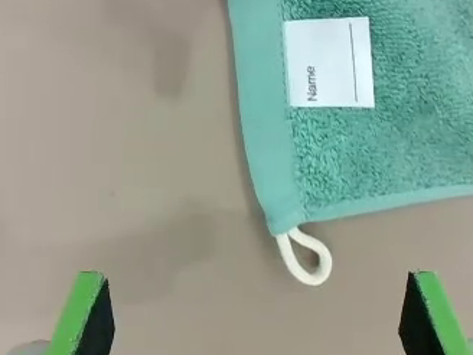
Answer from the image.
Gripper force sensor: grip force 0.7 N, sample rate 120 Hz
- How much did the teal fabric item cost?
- Can't tell from the photo
- The white label near (x=329, y=62) width? Tell me briefly.
- Something like 3.1 cm.
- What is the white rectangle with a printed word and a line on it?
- A name label
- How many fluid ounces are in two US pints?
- 32 fluid ounces
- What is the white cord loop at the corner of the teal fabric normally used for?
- Hanging the fabric up
- How far off is the white label near (x=329, y=62) from whoever took this picture? Tell me briefly.
- Looks like 18.8 cm.
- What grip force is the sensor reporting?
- The sensor reports a grip force of 0.7 N.
